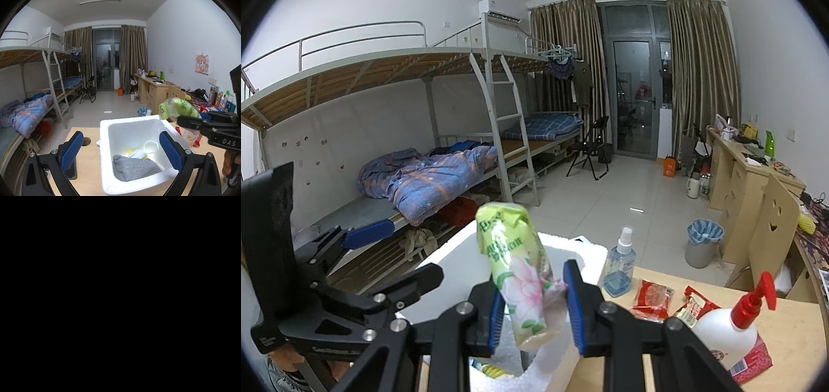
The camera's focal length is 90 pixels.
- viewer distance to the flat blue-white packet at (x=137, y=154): 249 mm
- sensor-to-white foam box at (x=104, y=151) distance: 144 mm
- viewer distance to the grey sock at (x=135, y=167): 177 mm
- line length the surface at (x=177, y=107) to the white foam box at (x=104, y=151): 135 mm
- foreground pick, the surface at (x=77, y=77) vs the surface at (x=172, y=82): The surface at (x=172, y=82)
